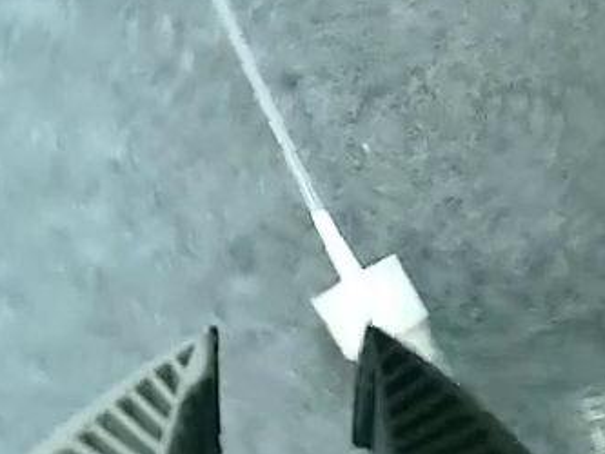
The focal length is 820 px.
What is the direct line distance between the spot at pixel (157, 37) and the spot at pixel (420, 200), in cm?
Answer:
7.1 cm
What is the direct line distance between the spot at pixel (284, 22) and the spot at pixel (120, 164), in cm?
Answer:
4.9 cm
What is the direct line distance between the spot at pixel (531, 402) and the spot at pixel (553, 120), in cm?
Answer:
6.6 cm
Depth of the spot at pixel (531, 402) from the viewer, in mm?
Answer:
194 mm
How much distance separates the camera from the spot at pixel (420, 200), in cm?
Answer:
19.2 cm
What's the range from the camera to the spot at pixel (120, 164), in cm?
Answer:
18.8 cm
